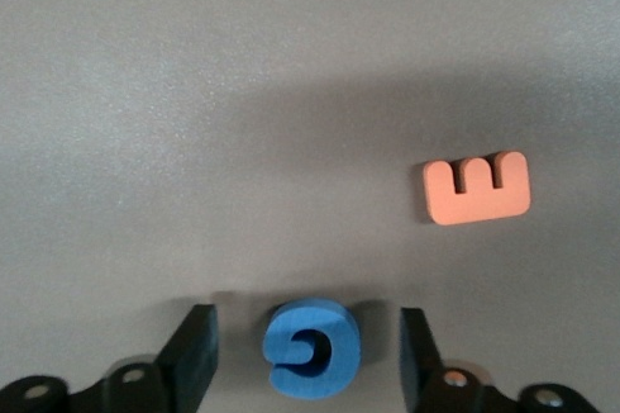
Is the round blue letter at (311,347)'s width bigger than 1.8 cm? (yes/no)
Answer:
Yes.
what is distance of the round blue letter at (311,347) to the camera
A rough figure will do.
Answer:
Around 0.16 m.
